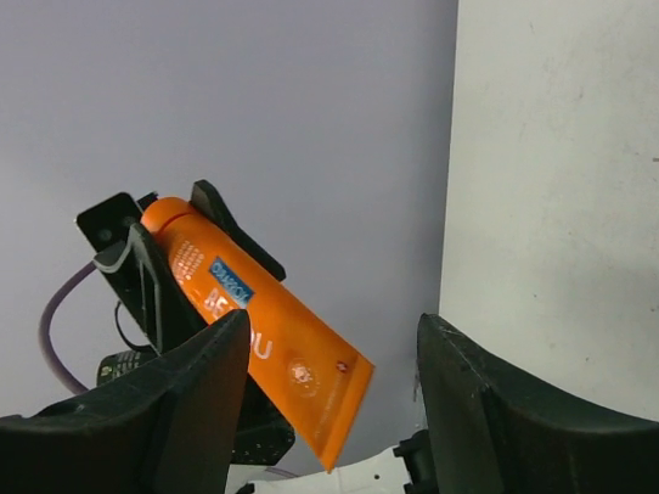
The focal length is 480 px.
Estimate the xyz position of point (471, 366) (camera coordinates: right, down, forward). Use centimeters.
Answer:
(2.8, 2.4, 9.4)

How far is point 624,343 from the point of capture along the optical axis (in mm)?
442

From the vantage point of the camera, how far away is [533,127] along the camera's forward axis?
1.892 ft

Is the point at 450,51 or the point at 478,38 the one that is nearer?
the point at 478,38

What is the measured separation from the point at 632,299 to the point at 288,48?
60.2 centimetres

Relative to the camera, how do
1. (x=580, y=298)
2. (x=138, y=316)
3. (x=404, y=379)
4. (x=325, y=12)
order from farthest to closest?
1. (x=404, y=379)
2. (x=325, y=12)
3. (x=580, y=298)
4. (x=138, y=316)

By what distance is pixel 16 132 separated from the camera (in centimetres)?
69.7

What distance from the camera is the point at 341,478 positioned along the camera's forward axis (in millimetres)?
568

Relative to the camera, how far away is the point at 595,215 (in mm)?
480

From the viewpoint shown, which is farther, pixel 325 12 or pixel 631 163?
pixel 325 12

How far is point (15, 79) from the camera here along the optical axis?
68.7cm

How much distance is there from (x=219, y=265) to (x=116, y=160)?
62.0 centimetres

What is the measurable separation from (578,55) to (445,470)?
528mm

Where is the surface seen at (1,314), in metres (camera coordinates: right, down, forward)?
(-0.498, 0.103, 0.730)

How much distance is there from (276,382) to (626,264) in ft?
1.337

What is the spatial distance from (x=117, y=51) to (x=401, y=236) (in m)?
0.536

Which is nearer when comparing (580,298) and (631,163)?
(631,163)

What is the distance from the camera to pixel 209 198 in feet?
0.731

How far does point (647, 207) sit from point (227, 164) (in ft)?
1.891

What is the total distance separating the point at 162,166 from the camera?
0.749 m

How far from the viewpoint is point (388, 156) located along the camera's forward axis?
0.828 metres

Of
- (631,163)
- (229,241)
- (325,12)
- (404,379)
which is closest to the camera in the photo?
(229,241)

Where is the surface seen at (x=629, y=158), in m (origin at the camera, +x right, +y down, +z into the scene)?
(0.281, -0.083, 0.439)
